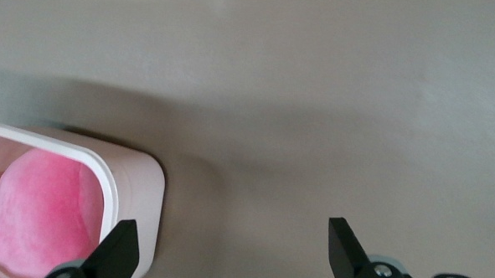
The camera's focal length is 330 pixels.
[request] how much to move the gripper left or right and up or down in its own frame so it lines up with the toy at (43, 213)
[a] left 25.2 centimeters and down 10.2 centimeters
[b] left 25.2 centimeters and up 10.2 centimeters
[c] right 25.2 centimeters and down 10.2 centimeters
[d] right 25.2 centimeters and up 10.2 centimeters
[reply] [a] left 25.2 centimeters and down 10.2 centimeters
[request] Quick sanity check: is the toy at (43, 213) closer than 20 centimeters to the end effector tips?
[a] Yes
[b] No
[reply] [b] No
